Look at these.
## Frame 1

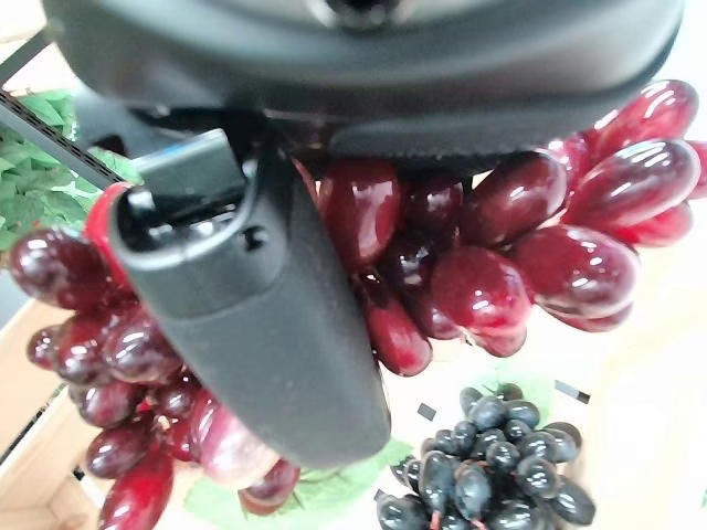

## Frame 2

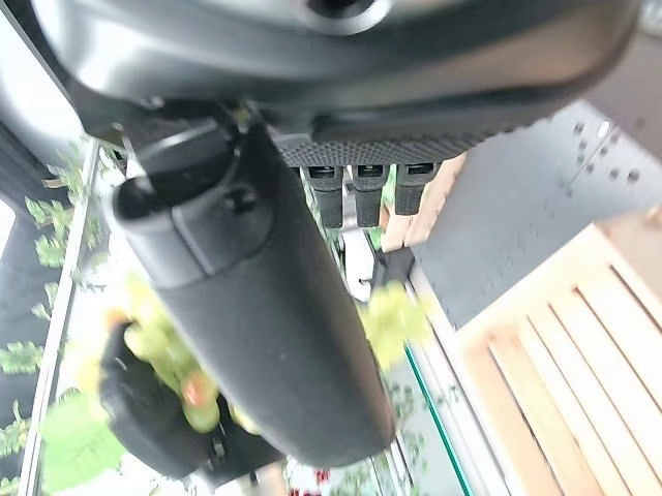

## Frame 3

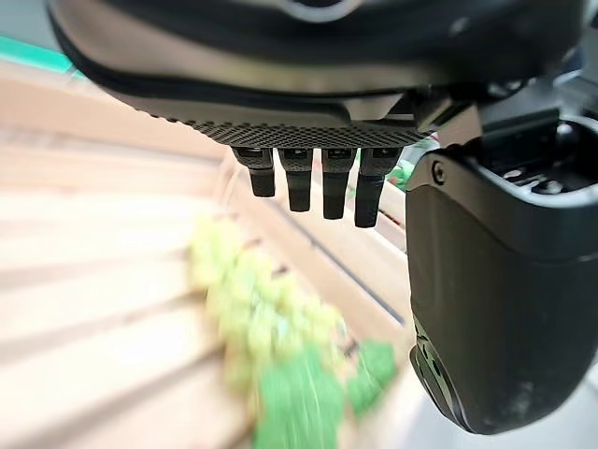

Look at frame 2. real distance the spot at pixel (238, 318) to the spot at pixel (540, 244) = 0.54 metres
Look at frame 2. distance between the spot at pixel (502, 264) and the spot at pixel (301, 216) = 0.61 metres
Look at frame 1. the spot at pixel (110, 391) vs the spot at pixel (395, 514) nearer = the spot at pixel (110, 391)
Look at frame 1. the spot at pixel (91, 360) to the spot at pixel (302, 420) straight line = 0.06 metres
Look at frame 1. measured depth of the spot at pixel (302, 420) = 0.08 metres
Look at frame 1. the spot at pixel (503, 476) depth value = 0.19 metres
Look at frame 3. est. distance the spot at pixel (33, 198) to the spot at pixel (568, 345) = 0.45 metres
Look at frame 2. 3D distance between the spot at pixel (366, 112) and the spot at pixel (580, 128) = 0.46 metres
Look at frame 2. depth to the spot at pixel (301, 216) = 0.07 metres
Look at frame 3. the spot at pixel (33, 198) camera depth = 0.32 metres
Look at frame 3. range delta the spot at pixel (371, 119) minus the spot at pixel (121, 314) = -0.19 metres
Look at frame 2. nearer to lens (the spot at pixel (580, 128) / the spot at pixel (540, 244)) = the spot at pixel (580, 128)
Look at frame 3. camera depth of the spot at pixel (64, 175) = 0.34 metres
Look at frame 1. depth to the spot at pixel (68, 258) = 0.08 metres
